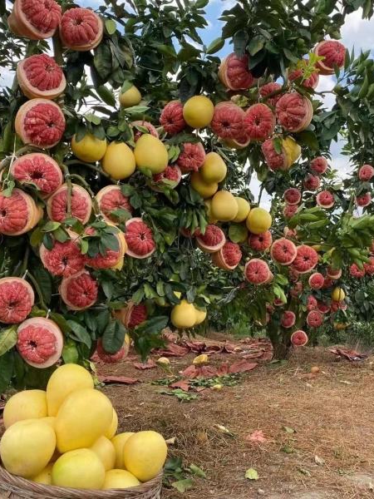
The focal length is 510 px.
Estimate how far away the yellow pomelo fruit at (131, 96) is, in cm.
227.0
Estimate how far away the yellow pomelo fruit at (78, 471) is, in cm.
139.6
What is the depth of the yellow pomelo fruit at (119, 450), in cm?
164.1
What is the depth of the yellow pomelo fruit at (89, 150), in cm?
183.3
